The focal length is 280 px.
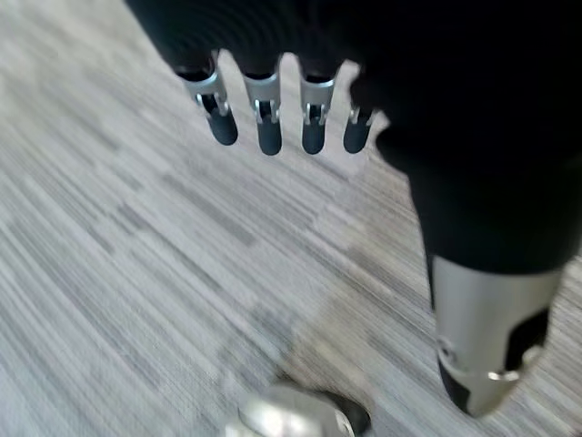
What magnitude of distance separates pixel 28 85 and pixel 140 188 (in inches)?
21.48

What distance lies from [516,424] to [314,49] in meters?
0.687

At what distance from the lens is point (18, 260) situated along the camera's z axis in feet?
2.126

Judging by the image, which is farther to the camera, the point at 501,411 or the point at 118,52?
the point at 118,52

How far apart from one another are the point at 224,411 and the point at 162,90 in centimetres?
81.6

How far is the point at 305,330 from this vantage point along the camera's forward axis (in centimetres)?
55.8

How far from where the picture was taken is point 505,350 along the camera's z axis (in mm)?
104

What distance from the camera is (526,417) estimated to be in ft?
1.654

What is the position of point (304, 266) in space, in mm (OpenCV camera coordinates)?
(16, 65, 605)

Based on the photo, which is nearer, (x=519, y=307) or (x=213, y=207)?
(x=519, y=307)

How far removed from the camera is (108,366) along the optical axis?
0.555 metres

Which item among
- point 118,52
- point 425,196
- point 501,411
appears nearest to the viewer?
point 425,196

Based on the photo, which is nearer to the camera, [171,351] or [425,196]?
[425,196]

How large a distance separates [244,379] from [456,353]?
0.501 m

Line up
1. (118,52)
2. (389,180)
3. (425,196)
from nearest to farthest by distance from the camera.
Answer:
(425,196) < (389,180) < (118,52)

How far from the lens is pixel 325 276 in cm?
59.6

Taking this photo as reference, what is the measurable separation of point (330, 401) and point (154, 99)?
0.855 metres

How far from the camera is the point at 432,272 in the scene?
10.0 cm

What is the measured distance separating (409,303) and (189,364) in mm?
445

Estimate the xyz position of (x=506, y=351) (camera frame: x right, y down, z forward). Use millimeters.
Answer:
(76, 42, 104)

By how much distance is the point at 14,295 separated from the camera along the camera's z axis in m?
0.621

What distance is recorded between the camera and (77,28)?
2.972 feet

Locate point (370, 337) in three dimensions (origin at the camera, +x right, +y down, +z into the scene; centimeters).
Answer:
(14.2, 19.6, 55.1)
